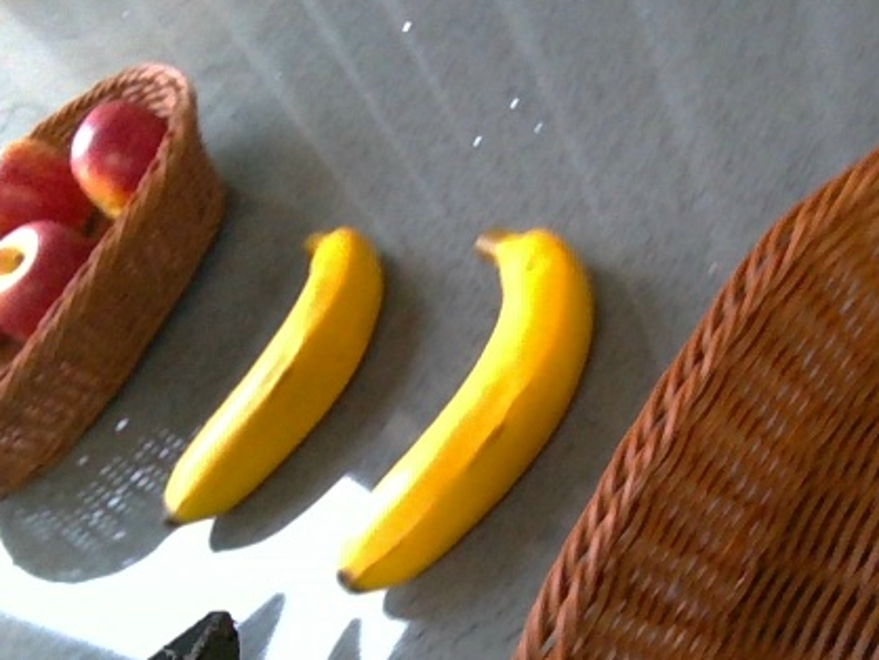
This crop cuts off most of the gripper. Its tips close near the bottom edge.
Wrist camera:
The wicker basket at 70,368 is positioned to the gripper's left.
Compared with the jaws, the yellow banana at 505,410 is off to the left.
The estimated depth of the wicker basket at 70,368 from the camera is forty-five centimetres.
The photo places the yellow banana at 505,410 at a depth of thirty-one centimetres.
